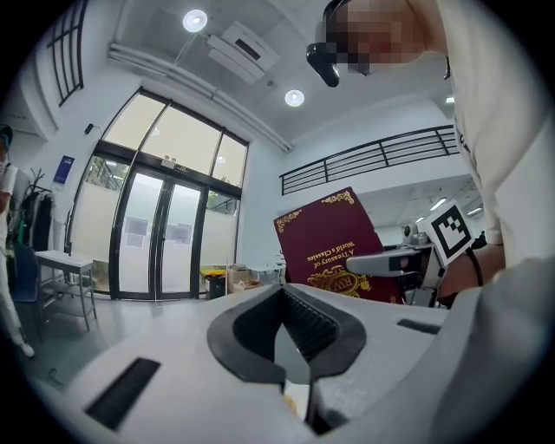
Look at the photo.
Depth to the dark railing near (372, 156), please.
2.57 metres.
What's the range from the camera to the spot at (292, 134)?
4.41 metres.
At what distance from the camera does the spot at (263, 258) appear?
3.46 metres.
